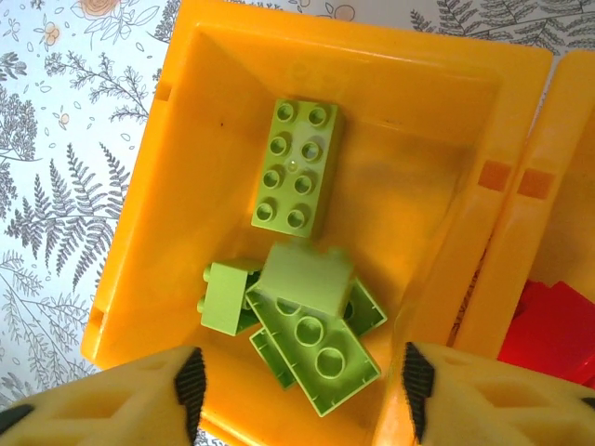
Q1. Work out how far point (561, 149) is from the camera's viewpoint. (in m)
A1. 0.089

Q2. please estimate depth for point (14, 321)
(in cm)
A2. 26.5

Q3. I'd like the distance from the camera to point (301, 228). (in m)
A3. 0.169

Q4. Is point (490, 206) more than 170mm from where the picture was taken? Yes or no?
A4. No.

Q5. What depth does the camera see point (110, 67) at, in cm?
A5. 24.4

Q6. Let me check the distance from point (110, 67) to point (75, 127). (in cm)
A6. 4.9

